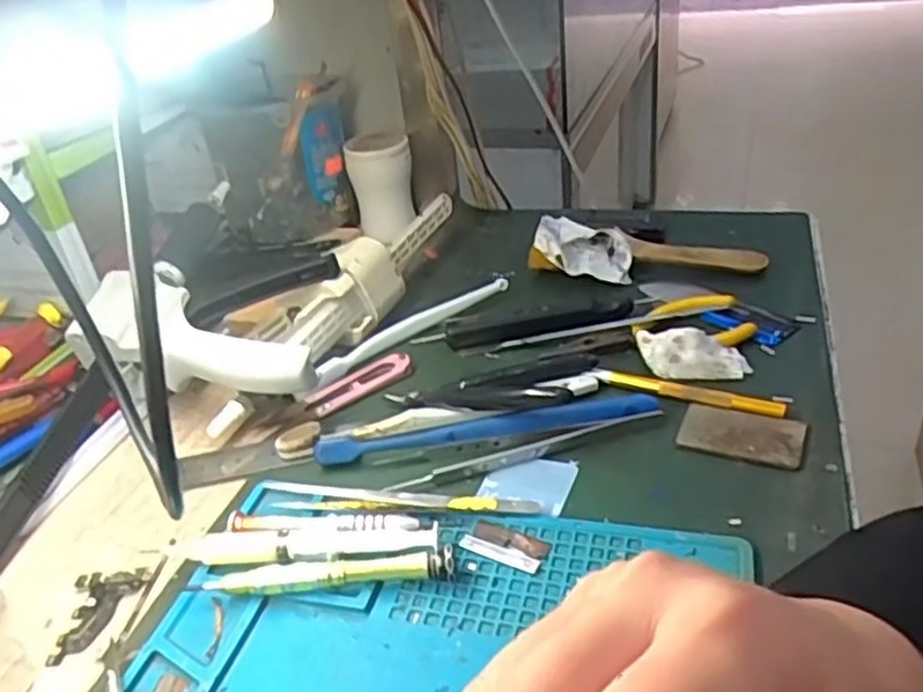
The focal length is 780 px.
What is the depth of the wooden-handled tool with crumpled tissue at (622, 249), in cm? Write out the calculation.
Edge pixels: (535, 229), (762, 271)
True span across the view ~ 16.8 cm
Span in pixels = sqrt((762 - 535)**2 + (271 - 229)**2) = 231 px
Distance from the camera = focal length * true span / span in pixels = 780 * 16.8 / 231 = 56.7 cm
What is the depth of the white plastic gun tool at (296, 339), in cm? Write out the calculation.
Edge pixels: (86, 303), (445, 220)
True span across the view ~ 26.4 cm
Span in pixels = sqrt((445 - 86)**2 + (303 - 220)**2) = 368 px
Distance from the camera = focal length * true span / span in pixels = 780 * 26.4 / 368 = 56.0 cm
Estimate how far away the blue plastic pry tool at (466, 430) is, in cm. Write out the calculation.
Edge pixels: (313, 454), (660, 404)
True span across the view ~ 19.1 cm
Span in pixels = sqrt((660 - 313)**2 + (454 - 404)**2) = 351 px
Distance from the camera = focal length * true span / span in pixels = 780 * 19.1 / 351 = 42.4 cm
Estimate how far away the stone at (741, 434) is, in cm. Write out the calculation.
Edge pixels: (680, 424), (805, 447)
True span across the view ~ 6.7 cm
Span in pixels = sqrt((805 - 680)**2 + (447 - 424)**2) = 127 px
Distance from the camera = focal length * true span / span in pixels = 780 * 6.7 / 127 = 41.1 cm
